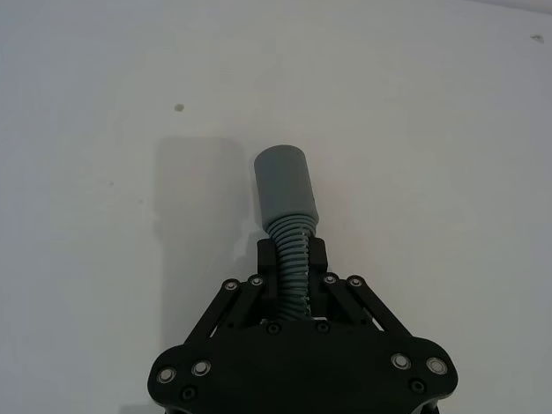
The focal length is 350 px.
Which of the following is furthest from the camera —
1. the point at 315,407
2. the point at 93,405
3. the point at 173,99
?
the point at 173,99

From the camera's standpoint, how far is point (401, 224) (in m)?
0.20

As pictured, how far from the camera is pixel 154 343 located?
0.557ft

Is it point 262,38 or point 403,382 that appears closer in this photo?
point 403,382

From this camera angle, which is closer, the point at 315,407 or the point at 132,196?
the point at 315,407

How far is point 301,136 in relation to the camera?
0.22 m

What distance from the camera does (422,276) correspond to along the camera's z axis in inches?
7.42

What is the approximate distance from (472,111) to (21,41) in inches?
12.36

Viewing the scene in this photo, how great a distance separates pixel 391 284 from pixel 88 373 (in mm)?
158

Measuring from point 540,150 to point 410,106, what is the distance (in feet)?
0.30

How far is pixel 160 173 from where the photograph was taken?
0.674ft

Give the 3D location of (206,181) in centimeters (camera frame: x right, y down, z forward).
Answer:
(-4.1, -1.5, 20.6)

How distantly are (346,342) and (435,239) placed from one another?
4.42 inches

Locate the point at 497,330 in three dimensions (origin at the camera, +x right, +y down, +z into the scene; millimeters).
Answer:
(117, 65, 180)

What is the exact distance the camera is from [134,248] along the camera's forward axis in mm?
188

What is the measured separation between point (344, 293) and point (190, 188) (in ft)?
0.35

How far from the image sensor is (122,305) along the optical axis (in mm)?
176

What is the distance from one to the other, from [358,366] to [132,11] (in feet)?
0.91

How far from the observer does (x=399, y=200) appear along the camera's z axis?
8.15 inches

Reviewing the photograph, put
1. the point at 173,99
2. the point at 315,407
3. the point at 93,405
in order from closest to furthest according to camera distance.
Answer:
the point at 315,407 → the point at 93,405 → the point at 173,99

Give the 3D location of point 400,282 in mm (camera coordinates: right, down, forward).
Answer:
(68, 41, 186)

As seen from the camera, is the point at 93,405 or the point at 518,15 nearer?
the point at 93,405

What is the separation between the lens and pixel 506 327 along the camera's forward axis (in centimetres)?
18.1
